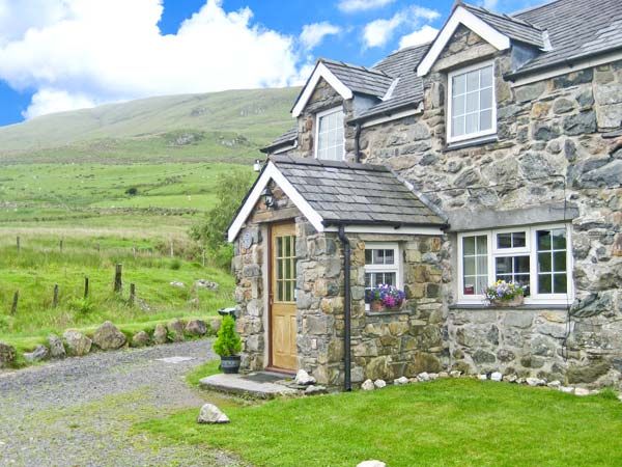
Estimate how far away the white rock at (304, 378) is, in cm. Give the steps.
Edges: (294, 380), (315, 380)
Physical size: about 35.3 cm
Apparent size = 315 - 294 = 21 px
Focal length: about 680 px
Depth = focal length * physical size / apparent size = 680 * 35.3 / 21 = 1143.0 cm
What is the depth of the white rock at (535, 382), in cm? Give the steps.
Edges: (525, 381), (545, 382)
Physical size: about 32.6 cm
Apparent size = sqrt((545 - 525)^2 + (382 - 381)^2) = 20 px
Depth = focal length * physical size / apparent size = 680 * 32.6 / 20 = 1108.4 cm
